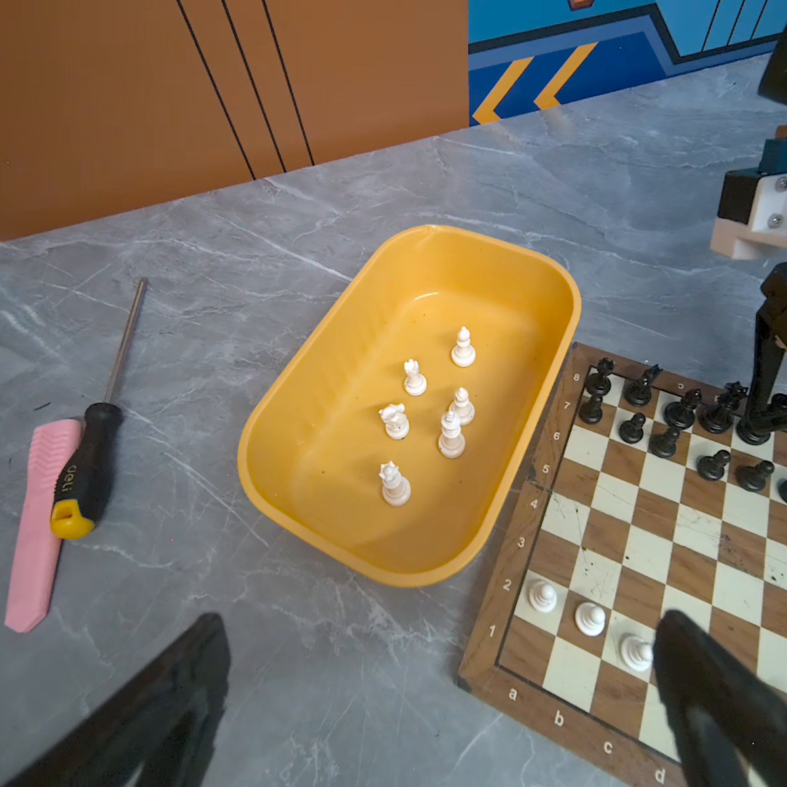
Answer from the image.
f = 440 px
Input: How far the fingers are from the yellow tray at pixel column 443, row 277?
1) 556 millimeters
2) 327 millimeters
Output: 2
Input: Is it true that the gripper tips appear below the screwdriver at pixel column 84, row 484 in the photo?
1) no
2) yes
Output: 2
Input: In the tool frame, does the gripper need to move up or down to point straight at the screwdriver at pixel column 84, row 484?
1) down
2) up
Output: 1
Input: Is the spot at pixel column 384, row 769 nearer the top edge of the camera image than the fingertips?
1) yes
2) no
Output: 2
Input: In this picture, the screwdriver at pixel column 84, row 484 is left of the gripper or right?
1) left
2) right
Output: 1
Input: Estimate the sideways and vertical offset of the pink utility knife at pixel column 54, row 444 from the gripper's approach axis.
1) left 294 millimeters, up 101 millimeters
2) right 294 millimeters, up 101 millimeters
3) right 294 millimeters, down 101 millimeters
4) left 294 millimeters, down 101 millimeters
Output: 4
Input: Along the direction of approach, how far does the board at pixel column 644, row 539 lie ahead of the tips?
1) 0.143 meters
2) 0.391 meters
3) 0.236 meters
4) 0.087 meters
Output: 1
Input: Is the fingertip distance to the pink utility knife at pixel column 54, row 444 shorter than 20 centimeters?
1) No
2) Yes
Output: 1
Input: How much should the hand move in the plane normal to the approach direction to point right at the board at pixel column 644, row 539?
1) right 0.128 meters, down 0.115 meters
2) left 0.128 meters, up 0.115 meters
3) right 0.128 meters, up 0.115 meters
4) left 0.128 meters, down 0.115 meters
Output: 1
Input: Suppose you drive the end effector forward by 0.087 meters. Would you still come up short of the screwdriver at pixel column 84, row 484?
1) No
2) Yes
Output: 2
